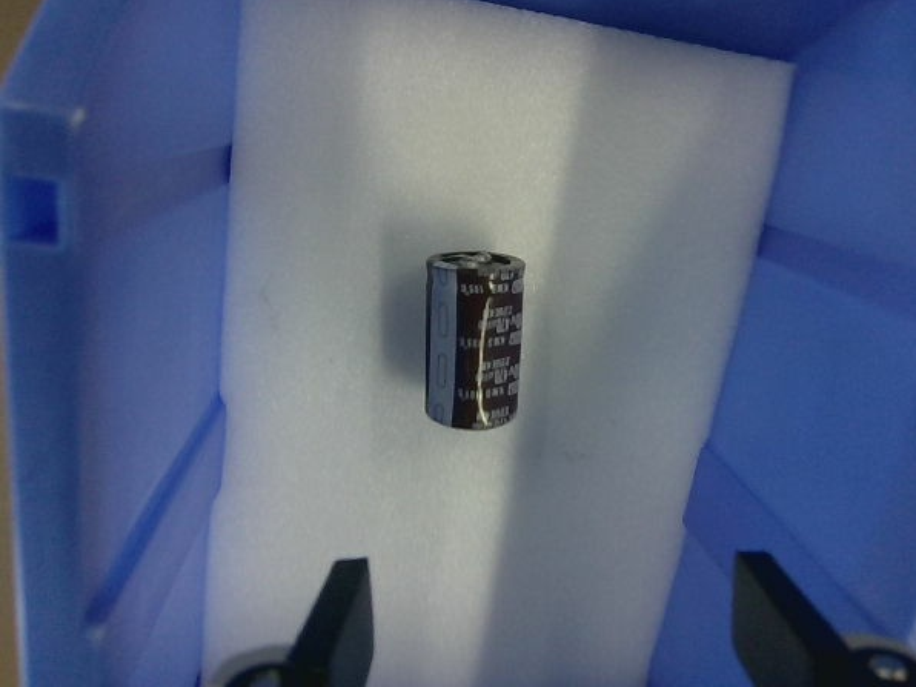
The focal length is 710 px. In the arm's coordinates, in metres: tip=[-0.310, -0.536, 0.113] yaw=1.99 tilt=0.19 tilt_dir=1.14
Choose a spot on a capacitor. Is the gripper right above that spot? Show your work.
Capacitor: at (472, 286)
Where the gripper would land: (492, 412)
Gap right in the picture ~ -0.010 m
Gap up in the picture ~ 0.056 m
Picture right, in the arm's axes = (cos(yaw), sin(yaw)) = (cos(1.99), sin(1.99)) = (-0.407, 0.913)
Picture up, in the arm's axes = (-sin(yaw), cos(yaw)) = (-0.913, -0.407)
Move = gap right * picture right + gap up * picture up = -0.010 * (-0.407, 0.913) + 0.056 * (-0.913, -0.407) = (-0.047, -0.032) m
Goal = tip + move = (-0.310, -0.536) + (-0.047, -0.032) = (-0.357, -0.568) m
Distance to move = sqrt((-0.047)**2 + (-0.032)**2) = 0.057 m
Lined up (within 0.02 m)? 0.057 >= 0.02, so no
